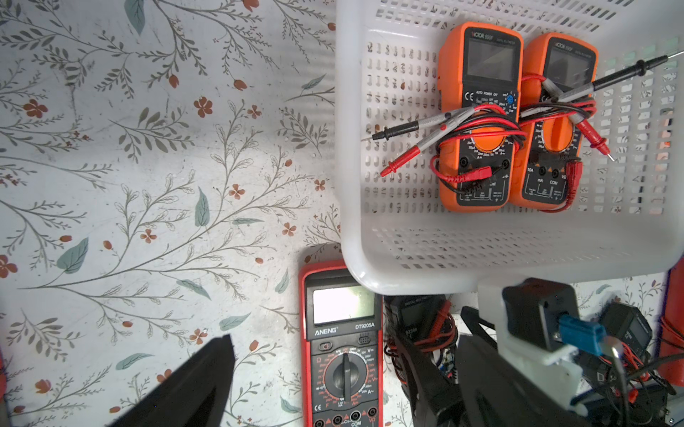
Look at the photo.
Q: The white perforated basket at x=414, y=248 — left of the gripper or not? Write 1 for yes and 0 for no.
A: 0
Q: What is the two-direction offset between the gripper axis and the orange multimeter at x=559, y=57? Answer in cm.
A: The in-plane displacement from the gripper axis to the orange multimeter at x=559, y=57 amounts to 23.6 cm right and 11.2 cm up.
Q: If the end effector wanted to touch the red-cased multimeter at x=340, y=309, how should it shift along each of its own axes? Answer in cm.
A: Move 0.1 cm left, 10.0 cm down and 11.1 cm forward.
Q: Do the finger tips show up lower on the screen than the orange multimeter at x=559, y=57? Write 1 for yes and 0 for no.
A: 1.
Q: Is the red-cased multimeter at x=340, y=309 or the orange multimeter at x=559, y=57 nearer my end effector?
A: The red-cased multimeter.
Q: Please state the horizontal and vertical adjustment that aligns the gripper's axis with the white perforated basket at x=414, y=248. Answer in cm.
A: It's 6.7 cm right and 3.8 cm down.
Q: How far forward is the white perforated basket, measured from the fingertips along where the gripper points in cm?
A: Around 12.0 cm forward.
